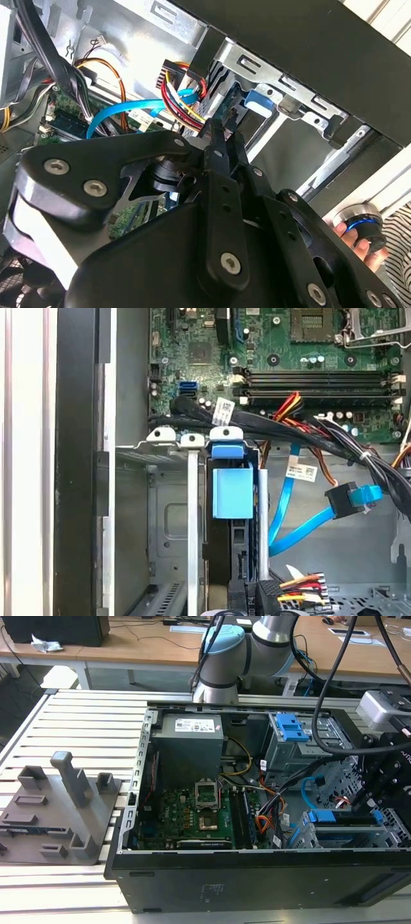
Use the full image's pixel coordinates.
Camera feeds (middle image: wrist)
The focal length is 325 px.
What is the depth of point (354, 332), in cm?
30.7
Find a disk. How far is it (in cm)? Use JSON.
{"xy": [231, 494], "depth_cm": 16.9}
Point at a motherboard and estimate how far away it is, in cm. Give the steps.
Location: (298, 321)
Endpoints: (150, 357), (400, 357)
Size in pixels = 400 − 150 = 250 px
Actual size ≈ 24.3 cm
Distance from the camera = focal length × actual size / size in pixels = 325 × 24.3 / 250 = 31.6 cm
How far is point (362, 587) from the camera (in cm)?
31.9
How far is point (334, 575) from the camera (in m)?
0.322
